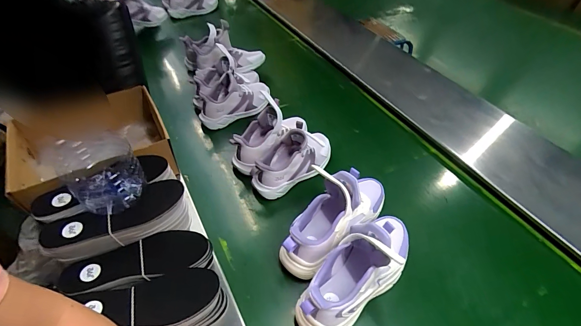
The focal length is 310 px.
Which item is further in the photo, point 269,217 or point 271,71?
point 271,71

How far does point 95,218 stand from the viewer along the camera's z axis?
49.0cm

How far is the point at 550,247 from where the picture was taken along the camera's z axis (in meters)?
0.586

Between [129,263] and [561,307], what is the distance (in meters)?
0.690

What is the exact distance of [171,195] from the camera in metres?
0.616

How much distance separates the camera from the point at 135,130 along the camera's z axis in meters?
0.722

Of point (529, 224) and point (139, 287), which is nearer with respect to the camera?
point (139, 287)

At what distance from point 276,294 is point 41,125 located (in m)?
0.597

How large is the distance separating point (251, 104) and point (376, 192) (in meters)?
0.398

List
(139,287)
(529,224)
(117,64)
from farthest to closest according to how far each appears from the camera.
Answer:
(117,64) → (529,224) → (139,287)

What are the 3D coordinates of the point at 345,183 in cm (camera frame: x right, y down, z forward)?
(9.4, 3.4, 52.4)

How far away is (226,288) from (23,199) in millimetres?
355

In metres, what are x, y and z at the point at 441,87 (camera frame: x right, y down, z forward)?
(0.398, -0.200, 0.818)

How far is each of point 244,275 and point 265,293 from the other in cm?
5.1

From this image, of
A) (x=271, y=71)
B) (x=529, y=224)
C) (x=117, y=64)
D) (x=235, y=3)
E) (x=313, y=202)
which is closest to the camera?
(x=313, y=202)

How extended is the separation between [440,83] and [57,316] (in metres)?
0.889

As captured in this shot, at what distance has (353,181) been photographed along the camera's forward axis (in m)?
0.518

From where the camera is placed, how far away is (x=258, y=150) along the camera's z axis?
26.12 inches

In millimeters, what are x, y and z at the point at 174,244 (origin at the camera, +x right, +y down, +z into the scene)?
(-186, 131, 499)

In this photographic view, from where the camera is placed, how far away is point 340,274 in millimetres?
524

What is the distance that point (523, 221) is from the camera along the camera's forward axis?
0.617 metres

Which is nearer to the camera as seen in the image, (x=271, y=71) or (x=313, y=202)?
(x=313, y=202)

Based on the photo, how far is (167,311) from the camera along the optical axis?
0.425m
